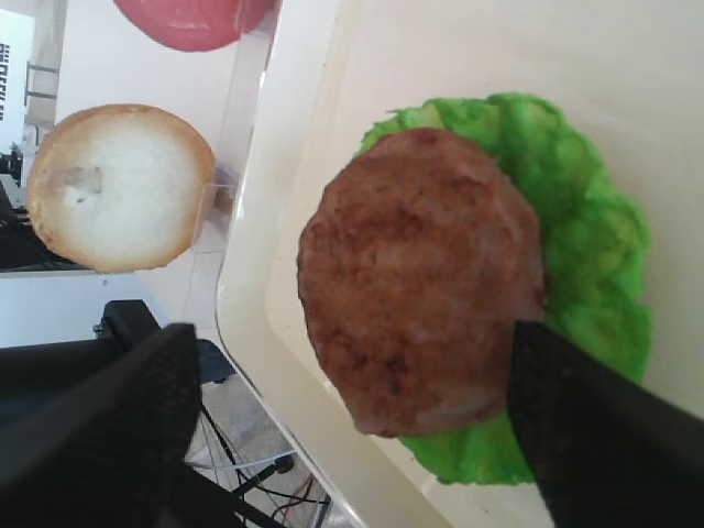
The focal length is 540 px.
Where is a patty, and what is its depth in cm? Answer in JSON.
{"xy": [421, 261], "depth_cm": 13.4}
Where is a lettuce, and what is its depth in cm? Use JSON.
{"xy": [592, 226], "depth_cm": 13.7}
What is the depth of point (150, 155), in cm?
28.7
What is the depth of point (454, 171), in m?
0.136
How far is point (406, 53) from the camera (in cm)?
20.9
